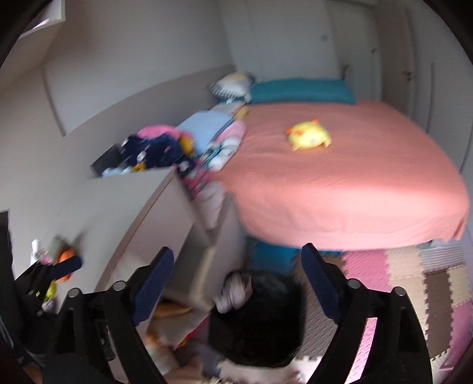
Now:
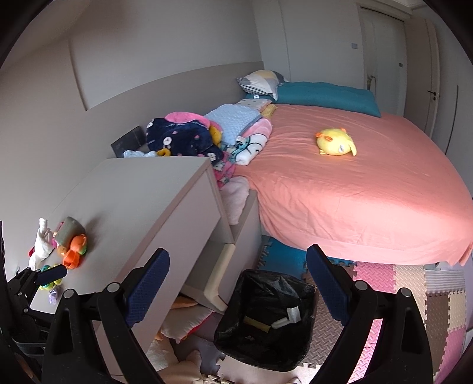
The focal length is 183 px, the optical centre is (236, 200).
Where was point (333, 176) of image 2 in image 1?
[307, 169]
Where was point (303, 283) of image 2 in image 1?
[291, 278]
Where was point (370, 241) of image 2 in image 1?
[355, 229]
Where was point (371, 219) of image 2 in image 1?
[351, 207]
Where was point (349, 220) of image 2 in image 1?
[329, 210]
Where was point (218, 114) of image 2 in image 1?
[190, 123]
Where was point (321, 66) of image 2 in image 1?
[293, 62]
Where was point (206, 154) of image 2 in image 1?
[179, 164]
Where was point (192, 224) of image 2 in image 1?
[164, 231]
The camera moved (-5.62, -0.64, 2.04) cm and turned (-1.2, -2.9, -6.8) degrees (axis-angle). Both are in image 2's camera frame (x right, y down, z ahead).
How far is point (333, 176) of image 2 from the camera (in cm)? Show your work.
In image 1: (307, 169)
Lens distortion: too large to triangulate
Depth: about 68.7 cm
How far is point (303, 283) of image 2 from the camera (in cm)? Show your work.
In image 1: (291, 278)
Lens distortion: too large to triangulate
Depth: about 62.4 cm
